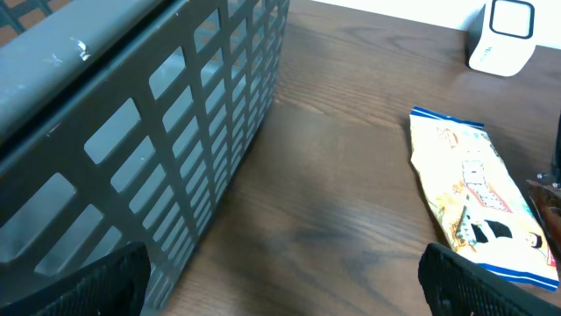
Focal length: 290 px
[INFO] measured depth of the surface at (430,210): 357 millimeters
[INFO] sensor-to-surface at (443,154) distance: 370 millimeters
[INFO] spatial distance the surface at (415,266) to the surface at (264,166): 215 millimeters
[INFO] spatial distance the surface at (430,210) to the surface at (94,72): 374 millimeters
